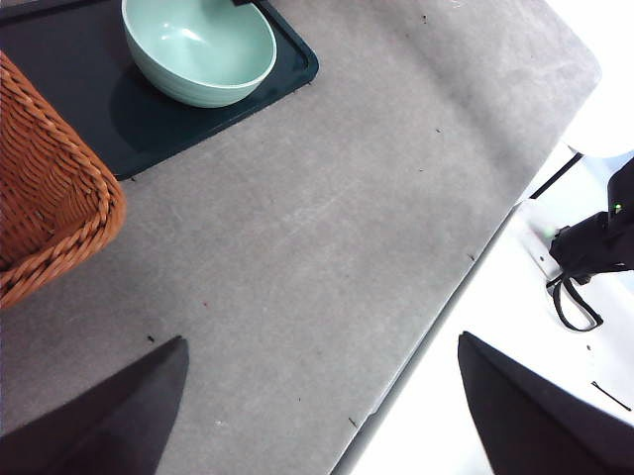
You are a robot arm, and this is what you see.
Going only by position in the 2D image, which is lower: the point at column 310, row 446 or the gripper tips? The point at column 310, row 446
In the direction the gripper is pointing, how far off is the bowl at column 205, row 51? 34.7 centimetres
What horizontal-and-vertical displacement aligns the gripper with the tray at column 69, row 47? 20.6 centimetres to the left; 8.8 centimetres up
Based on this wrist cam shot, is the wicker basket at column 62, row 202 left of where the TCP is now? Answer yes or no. Yes
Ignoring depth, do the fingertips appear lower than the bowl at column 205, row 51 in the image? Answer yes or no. Yes
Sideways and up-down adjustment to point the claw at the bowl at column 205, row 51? 11.1 centimetres to the left; 8.6 centimetres up
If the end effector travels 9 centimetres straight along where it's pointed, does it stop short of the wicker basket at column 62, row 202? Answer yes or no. Yes
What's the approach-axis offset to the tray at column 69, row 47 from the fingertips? 28.9 centimetres
